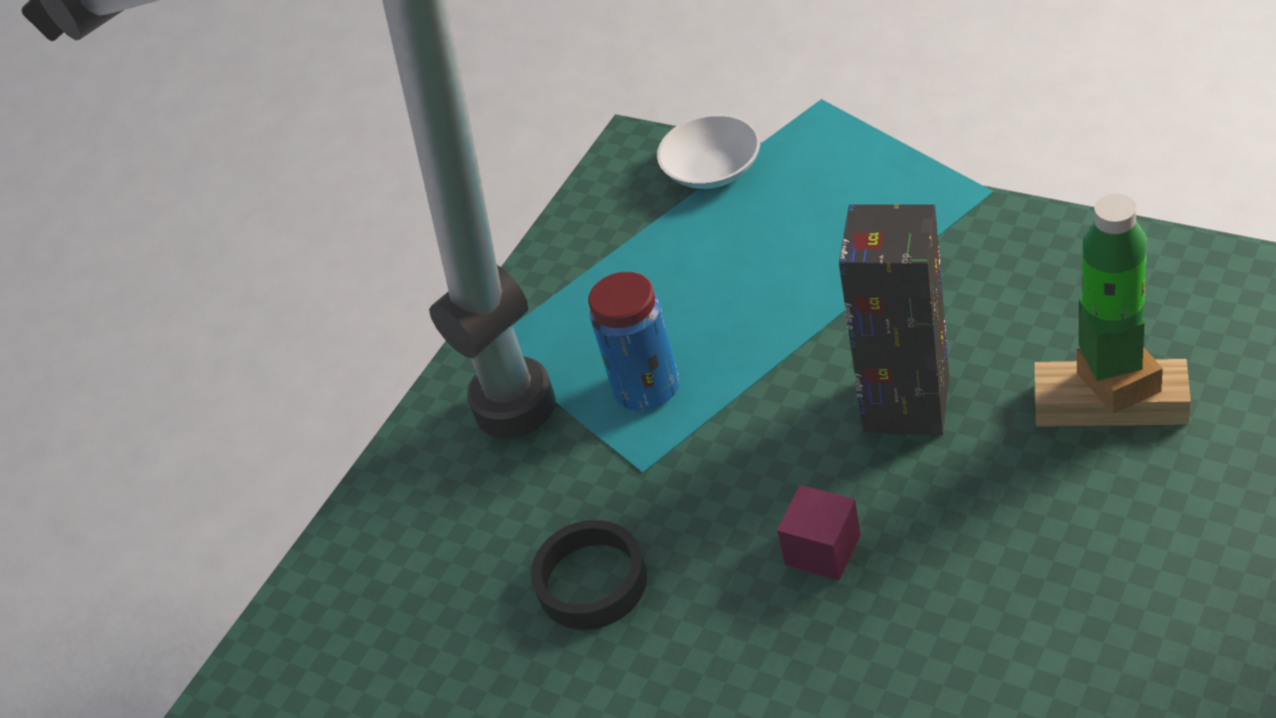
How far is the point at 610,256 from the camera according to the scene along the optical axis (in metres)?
1.64

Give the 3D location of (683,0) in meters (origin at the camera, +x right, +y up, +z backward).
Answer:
(0.081, 0.643, -2.977)

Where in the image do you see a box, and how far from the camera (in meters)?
(895, 317), 1.315 meters

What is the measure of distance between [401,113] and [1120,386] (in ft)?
5.99

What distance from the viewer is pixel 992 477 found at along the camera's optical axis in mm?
1373

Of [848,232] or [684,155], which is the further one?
[684,155]

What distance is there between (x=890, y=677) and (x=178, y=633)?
125.8 centimetres

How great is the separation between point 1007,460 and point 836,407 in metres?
0.16

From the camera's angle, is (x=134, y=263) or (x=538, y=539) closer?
(x=538, y=539)

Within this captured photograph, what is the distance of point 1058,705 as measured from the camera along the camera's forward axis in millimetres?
1222

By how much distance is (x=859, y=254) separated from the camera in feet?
4.21

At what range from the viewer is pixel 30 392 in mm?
2603

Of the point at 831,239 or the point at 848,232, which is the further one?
the point at 831,239

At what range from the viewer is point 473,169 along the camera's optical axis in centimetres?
126.5

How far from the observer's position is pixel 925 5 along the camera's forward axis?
2832 mm

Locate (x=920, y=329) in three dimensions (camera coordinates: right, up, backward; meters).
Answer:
(0.225, 0.023, -1.319)

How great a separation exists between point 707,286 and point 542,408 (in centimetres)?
21.2

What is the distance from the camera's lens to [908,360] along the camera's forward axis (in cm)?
134.9

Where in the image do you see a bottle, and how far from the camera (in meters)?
(1114, 266), 1.249 meters
